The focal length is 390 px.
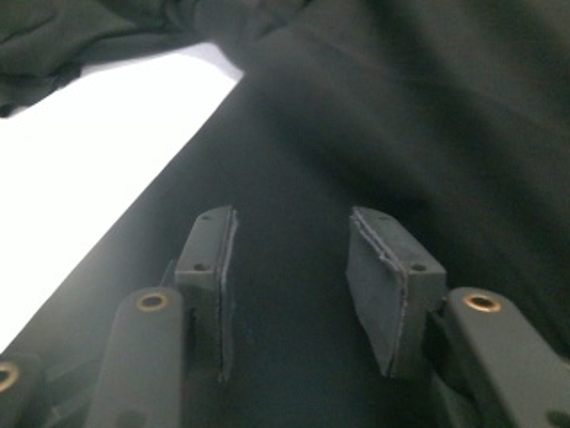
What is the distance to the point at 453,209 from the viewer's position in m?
0.11

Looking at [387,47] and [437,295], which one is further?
[387,47]

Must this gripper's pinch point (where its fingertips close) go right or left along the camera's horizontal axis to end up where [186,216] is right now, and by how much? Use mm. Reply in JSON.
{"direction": "left", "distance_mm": 33}

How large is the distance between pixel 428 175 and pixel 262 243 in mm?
53

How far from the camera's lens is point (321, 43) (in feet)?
0.53

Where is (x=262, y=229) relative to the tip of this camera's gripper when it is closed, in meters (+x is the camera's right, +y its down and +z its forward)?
(-0.008, -0.002, 0.004)

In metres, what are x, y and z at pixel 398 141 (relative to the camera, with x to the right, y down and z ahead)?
(0.036, -0.023, 0.126)

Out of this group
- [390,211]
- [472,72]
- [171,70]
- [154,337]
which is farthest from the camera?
[171,70]

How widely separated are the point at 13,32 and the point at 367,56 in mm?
166

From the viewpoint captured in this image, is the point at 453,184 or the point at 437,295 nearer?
the point at 437,295

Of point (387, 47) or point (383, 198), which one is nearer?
point (383, 198)

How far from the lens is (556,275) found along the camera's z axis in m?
0.10

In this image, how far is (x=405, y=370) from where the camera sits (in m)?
0.07

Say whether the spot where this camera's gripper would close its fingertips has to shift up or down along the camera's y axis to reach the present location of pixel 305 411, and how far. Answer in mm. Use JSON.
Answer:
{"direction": "down", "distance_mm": 39}

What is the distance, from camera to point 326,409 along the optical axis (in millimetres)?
89

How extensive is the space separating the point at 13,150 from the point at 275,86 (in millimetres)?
116

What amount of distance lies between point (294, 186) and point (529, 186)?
66 millimetres

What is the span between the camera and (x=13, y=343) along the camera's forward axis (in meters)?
0.11

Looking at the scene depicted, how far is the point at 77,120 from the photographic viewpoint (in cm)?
16.3

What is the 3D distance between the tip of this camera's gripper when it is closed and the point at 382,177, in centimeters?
3.4

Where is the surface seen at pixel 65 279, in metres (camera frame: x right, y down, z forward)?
(-0.073, 0.022, 0.123)

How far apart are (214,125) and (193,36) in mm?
57

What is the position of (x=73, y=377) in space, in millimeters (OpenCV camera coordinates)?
(-33, 26, 59)

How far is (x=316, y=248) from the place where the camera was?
0.11 m

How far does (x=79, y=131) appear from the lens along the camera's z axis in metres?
0.16

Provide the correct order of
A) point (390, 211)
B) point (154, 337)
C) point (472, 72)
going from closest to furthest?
point (154, 337), point (390, 211), point (472, 72)

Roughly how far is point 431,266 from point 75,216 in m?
0.13
